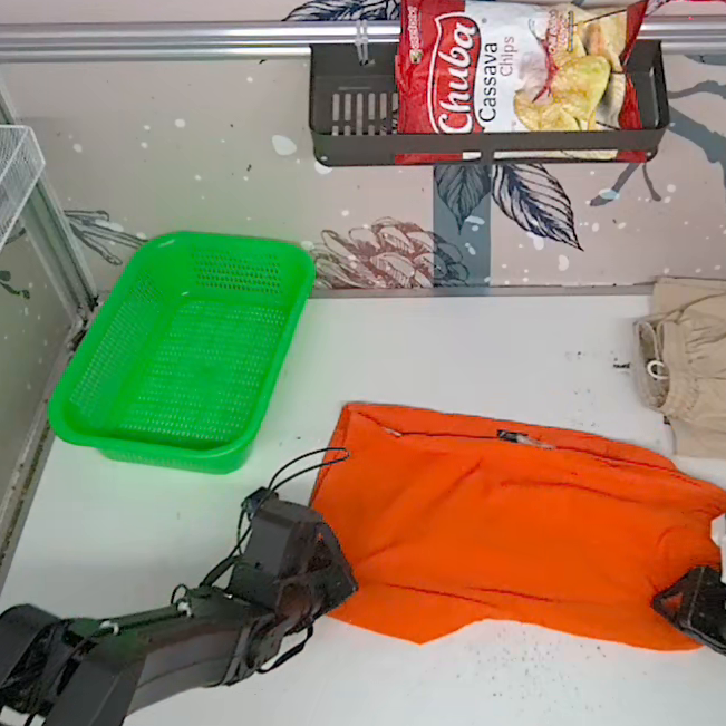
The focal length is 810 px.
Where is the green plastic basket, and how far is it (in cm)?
(184, 365), 115.0 cm
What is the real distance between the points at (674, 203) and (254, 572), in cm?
79.3
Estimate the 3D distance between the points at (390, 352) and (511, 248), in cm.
24.7
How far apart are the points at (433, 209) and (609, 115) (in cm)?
34.6
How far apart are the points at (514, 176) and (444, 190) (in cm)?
10.1
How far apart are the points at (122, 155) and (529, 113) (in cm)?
56.1
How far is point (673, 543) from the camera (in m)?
0.93
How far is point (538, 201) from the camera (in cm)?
116.9
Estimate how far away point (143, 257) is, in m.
1.19
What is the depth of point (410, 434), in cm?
104.5
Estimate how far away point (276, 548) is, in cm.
72.9
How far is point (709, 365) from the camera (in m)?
1.09
